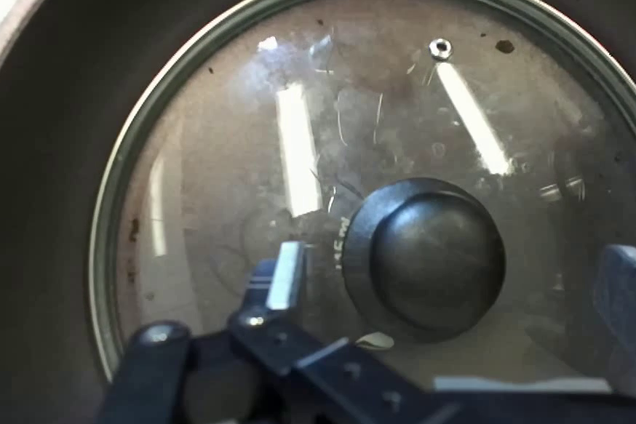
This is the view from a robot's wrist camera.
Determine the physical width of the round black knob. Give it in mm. Approximately 59 mm.
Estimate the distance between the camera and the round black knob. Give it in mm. Approximately 178 mm.
